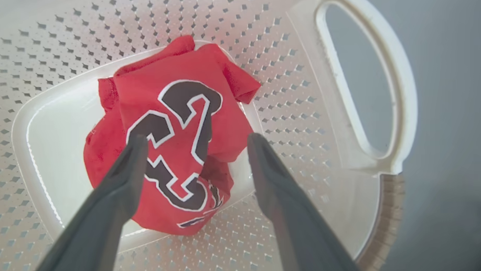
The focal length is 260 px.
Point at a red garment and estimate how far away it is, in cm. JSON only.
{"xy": [171, 95], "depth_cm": 17.4}
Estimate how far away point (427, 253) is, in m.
0.337
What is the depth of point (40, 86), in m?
0.248
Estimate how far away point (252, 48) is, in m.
0.235
